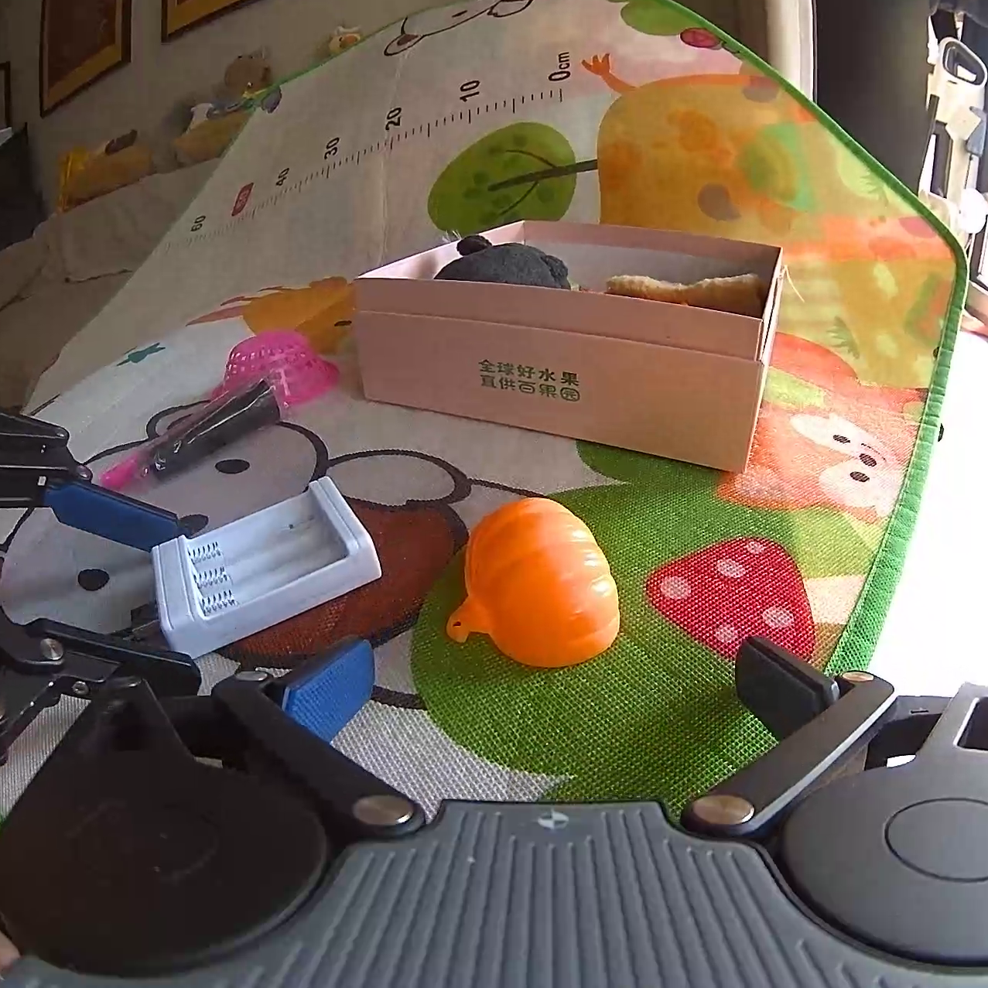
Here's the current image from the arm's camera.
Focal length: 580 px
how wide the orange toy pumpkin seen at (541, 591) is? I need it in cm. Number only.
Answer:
4.4
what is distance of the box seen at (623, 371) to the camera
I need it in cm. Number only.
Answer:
22.8
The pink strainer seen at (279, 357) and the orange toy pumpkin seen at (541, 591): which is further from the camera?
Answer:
pink strainer
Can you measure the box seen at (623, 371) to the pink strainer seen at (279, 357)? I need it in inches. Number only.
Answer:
8.0
